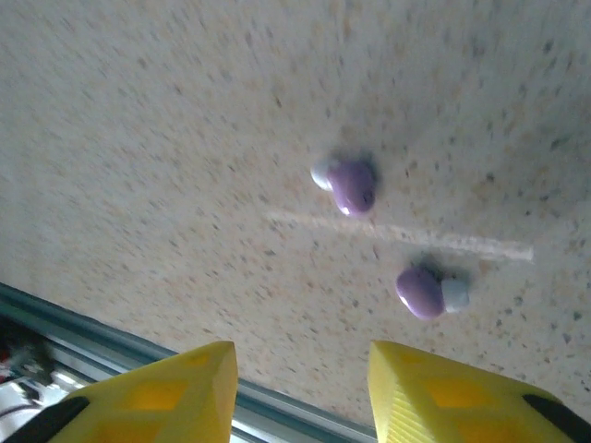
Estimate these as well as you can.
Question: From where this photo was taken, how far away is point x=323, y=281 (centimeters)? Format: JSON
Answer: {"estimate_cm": 17.2}

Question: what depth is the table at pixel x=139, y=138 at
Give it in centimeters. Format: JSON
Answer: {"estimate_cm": 19.3}

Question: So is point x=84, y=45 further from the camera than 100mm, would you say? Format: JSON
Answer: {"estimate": true}

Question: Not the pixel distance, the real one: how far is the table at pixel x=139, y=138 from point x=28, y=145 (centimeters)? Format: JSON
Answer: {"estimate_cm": 11.5}

